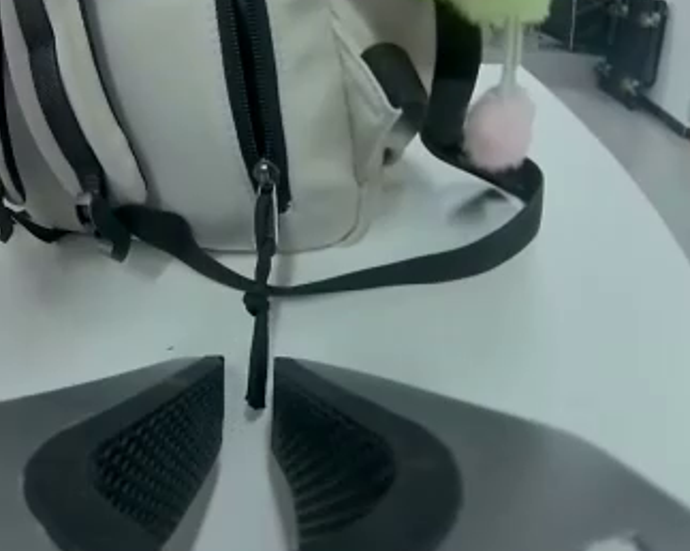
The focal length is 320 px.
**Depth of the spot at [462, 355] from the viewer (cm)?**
13 cm

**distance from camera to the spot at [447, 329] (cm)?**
13 cm

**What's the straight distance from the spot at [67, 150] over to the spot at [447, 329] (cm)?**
18 cm

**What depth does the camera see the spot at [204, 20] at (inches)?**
3 in

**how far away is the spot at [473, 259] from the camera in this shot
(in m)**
0.15 m

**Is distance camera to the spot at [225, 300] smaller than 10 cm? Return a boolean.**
false

